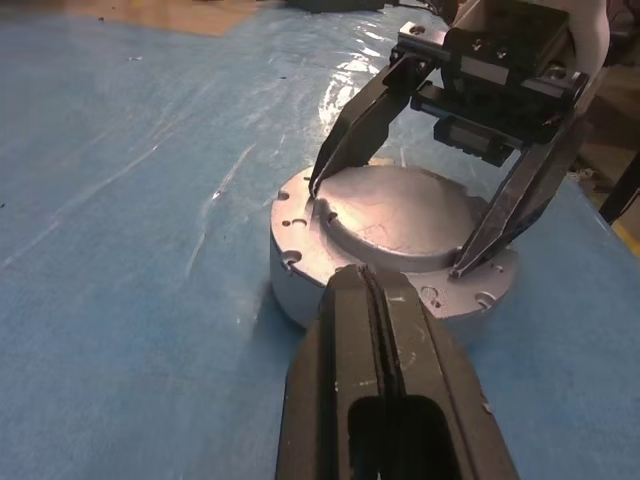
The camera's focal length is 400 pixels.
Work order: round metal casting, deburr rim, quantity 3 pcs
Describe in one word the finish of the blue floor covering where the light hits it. Shiny
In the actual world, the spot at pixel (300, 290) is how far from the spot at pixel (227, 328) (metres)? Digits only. 0.04
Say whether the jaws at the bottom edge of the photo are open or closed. Closed together
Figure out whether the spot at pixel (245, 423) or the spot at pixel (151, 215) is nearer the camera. spot at pixel (245, 423)
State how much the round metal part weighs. I can't tell its weight from the photo.
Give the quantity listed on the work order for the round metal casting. 3 pcs
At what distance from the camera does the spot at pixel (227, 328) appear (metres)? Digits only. 0.15
